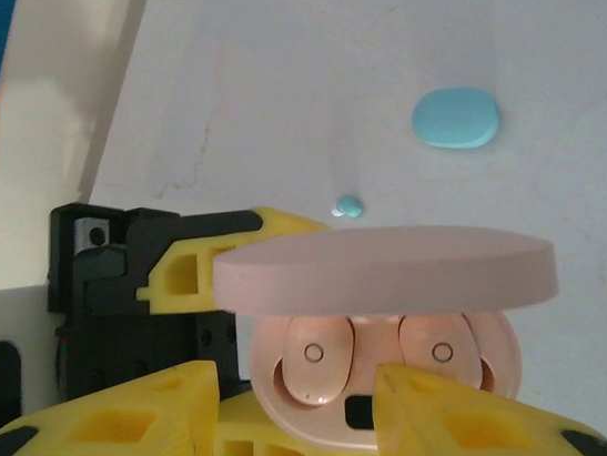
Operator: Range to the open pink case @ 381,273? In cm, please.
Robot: 6.3 cm
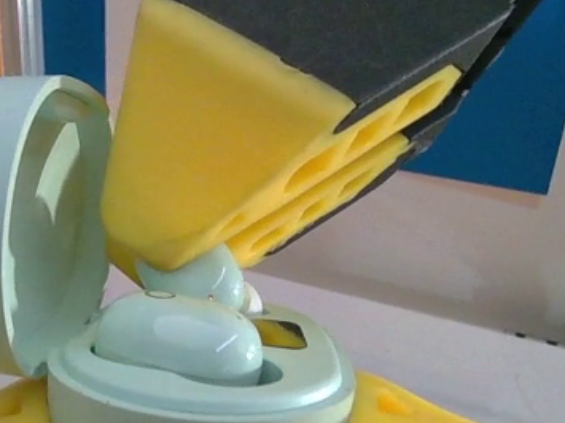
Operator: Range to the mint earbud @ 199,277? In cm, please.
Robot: 9.6 cm
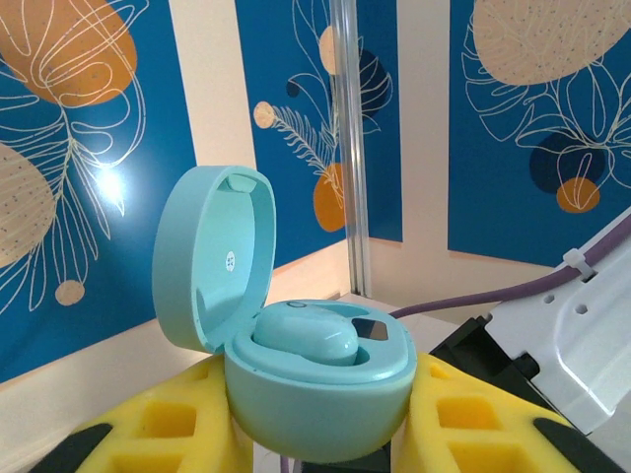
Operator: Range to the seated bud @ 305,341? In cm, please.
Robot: 7.2 cm
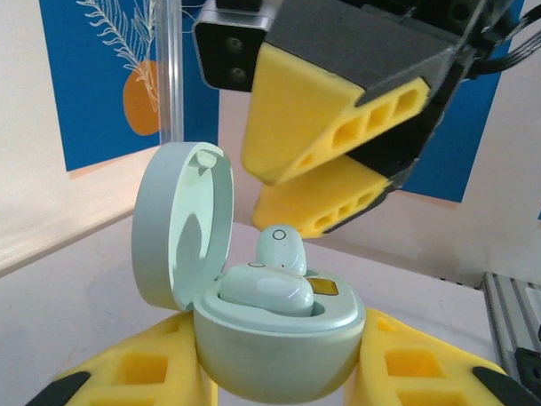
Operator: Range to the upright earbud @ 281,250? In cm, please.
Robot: 10.0 cm
